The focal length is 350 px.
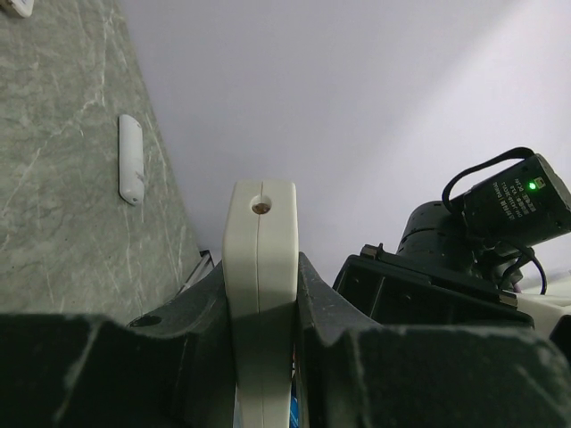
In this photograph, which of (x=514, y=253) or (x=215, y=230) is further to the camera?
(x=215, y=230)

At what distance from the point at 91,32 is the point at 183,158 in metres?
0.281

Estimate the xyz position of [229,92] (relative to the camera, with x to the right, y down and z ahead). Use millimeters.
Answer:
(-110, -251, 705)

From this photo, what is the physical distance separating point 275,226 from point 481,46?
0.784 m

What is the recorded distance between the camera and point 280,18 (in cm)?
67.0

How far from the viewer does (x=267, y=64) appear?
2.266 ft

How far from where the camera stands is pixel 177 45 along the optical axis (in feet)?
2.243

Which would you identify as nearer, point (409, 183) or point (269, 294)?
point (269, 294)

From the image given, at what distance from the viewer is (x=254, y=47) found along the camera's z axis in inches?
26.91

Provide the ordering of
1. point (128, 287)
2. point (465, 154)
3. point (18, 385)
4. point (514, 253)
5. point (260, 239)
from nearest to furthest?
1. point (18, 385)
2. point (260, 239)
3. point (514, 253)
4. point (128, 287)
5. point (465, 154)

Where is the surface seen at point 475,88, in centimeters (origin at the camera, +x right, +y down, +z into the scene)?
(38.8, -25.9, 70.1)

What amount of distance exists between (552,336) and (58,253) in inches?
16.25

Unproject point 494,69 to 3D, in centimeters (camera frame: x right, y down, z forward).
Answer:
(42.1, -29.5, 69.2)

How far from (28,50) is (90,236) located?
8.40 inches

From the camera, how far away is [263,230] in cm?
8.9

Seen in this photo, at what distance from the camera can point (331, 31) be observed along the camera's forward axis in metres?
0.674

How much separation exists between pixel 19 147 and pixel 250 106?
450mm

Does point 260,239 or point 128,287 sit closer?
point 260,239

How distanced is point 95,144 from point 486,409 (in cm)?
51.8

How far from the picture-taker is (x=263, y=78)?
0.698m

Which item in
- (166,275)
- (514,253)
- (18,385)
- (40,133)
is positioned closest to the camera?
(18,385)

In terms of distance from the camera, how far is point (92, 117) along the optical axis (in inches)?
18.33

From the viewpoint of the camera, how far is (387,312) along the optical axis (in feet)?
0.653
